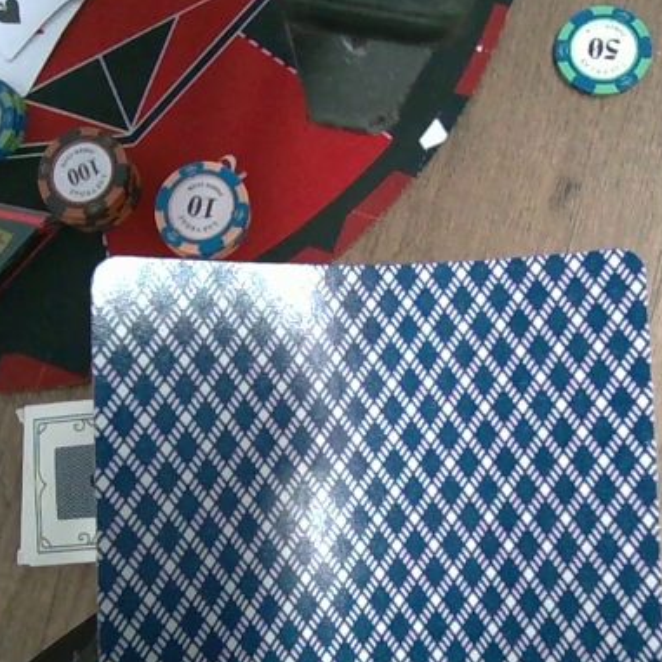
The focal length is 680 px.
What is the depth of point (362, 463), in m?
0.072
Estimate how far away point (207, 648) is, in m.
0.070
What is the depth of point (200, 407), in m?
0.070
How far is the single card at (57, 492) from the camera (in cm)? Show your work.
Actual size: about 6.4 cm
Endpoints: (57, 403), (57, 565)
Size in the image = 565 - 403 = 162 px
Distance from the camera = focal length * actual size / size in the image = 680 * 6.4 / 162 = 26.9 cm
